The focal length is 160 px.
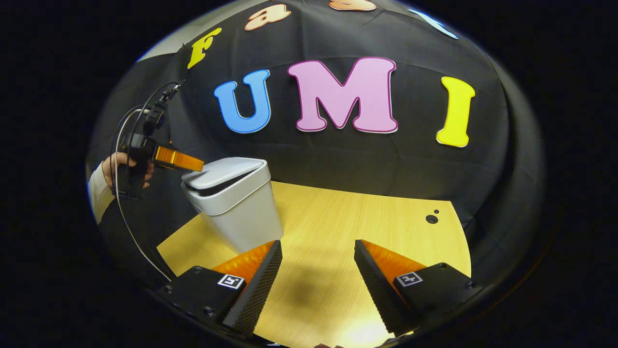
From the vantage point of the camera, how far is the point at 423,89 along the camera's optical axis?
30.9 centimetres

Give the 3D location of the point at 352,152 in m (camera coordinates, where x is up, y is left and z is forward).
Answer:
(0.110, -0.161, 0.559)

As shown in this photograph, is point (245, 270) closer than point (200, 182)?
Yes

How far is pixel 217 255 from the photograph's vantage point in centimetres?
41.5

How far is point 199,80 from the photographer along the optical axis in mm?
486

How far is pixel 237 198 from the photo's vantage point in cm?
30.1

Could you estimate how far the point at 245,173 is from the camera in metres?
0.34

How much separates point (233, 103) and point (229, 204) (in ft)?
1.86

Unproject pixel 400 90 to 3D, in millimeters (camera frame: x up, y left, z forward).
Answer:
(309, -281, 349)

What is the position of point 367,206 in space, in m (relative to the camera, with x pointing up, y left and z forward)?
(-0.134, -0.237, 0.595)

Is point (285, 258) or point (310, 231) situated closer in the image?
point (285, 258)

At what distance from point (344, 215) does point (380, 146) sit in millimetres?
323

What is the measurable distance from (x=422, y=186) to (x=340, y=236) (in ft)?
1.38

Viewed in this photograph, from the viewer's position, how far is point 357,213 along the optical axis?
569 mm

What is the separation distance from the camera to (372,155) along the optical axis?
0.54 meters

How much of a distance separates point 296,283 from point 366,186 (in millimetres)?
511

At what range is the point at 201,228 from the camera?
0.54 meters

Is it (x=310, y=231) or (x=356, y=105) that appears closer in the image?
(x=356, y=105)

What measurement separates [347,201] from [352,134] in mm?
318

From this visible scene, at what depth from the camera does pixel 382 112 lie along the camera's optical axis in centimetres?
42.0

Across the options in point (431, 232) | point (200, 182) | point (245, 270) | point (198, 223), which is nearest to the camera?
point (245, 270)

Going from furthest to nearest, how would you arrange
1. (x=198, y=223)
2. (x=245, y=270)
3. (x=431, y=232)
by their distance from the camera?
(x=198, y=223)
(x=431, y=232)
(x=245, y=270)

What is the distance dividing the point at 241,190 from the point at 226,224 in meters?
0.10
